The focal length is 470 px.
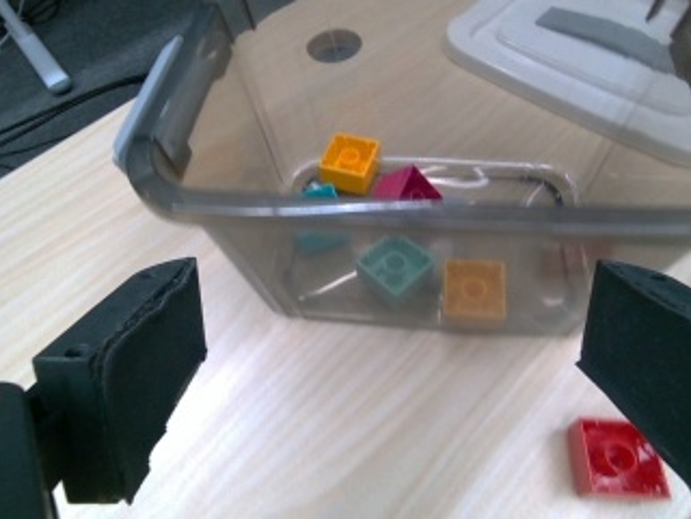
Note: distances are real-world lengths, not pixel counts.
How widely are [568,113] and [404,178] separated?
0.142 metres

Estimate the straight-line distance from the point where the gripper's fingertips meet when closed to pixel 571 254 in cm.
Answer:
9.6

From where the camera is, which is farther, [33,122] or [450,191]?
[33,122]

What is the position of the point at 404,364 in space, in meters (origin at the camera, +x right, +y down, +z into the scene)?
(0.033, 0.058, 0.258)

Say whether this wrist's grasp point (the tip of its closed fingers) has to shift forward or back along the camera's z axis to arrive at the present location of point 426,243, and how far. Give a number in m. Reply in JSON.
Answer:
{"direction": "forward", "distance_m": 0.067}

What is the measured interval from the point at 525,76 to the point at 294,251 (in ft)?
0.798

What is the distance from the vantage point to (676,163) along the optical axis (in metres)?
0.209

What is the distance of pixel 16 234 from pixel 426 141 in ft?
0.992

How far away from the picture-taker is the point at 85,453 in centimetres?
6.5

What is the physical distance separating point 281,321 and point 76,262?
15.4cm

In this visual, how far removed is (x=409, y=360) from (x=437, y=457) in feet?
0.170

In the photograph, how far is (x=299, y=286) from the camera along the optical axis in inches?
9.27

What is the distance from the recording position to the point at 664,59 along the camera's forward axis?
22.2cm

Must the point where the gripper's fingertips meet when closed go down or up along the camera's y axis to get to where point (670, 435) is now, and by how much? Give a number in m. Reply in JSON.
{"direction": "down", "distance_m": 0.021}

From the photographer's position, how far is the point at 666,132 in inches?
8.72

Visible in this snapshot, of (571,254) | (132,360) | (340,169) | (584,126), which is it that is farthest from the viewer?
(584,126)

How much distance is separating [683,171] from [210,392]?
0.844ft

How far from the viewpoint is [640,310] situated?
0.262 feet

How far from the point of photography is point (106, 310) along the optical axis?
0.242 feet

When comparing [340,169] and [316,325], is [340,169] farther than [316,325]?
Yes

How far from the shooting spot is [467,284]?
209 millimetres

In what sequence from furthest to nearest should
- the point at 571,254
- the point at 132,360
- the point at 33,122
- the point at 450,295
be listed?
1. the point at 33,122
2. the point at 450,295
3. the point at 571,254
4. the point at 132,360

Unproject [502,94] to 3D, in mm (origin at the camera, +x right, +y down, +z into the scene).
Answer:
(118, -124, 350)

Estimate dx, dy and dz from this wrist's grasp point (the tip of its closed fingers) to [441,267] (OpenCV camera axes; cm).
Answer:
(2.9, -0.4, 8.4)

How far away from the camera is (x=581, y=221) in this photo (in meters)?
0.143

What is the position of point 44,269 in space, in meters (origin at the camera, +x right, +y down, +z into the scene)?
(-0.205, 0.007, 0.320)
